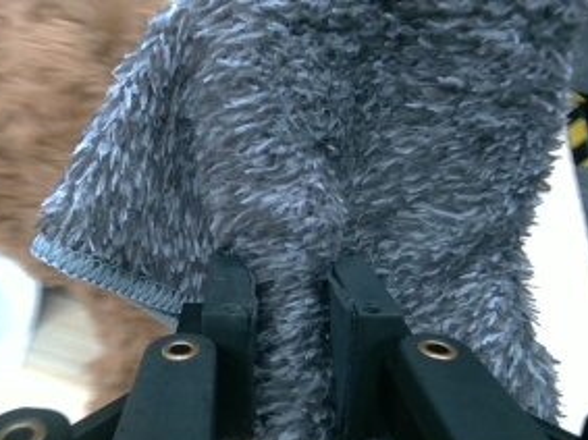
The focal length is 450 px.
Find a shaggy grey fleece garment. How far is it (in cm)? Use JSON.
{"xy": [314, 129], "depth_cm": 9.6}
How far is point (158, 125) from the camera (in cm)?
9.5
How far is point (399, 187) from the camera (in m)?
0.11
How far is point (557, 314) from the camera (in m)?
0.23
